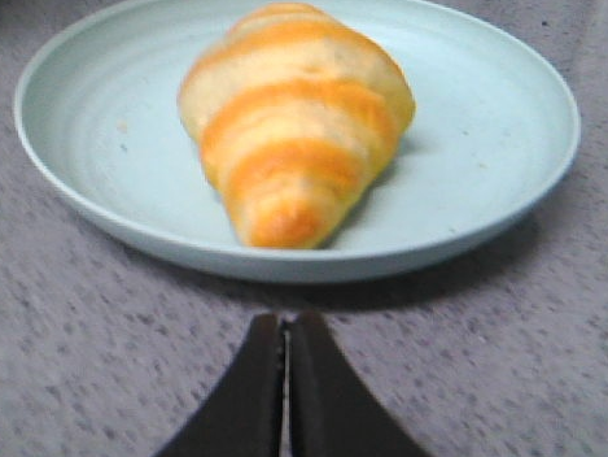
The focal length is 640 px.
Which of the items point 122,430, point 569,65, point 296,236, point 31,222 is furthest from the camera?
point 569,65

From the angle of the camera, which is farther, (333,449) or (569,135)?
(569,135)

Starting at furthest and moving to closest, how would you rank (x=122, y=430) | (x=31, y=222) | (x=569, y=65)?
(x=569, y=65) → (x=31, y=222) → (x=122, y=430)

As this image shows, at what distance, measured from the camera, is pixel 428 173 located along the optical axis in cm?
23.7

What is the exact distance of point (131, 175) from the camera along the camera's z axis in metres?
0.226

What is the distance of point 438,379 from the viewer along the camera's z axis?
17.1 centimetres

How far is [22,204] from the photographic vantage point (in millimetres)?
216

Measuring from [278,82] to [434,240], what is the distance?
0.236ft

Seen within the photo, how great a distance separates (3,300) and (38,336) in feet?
0.061

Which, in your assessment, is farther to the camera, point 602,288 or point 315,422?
point 602,288

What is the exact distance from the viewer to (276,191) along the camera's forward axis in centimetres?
18.5

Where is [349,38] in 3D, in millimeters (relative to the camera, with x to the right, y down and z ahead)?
(15, -64, 211)

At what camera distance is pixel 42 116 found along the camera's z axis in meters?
0.226

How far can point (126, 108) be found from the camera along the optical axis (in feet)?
0.852

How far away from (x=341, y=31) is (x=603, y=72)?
177mm

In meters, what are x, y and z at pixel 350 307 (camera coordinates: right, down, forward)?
(0.014, 0.023, 0.189)

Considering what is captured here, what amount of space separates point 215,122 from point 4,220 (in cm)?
7.7

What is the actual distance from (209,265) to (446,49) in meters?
0.179

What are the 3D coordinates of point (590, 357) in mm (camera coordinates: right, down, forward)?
(77, 35, 179)

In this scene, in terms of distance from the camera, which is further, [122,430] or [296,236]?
[296,236]

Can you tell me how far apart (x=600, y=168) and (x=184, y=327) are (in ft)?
0.571

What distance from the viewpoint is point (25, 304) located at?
0.182 metres

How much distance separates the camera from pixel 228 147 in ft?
0.653
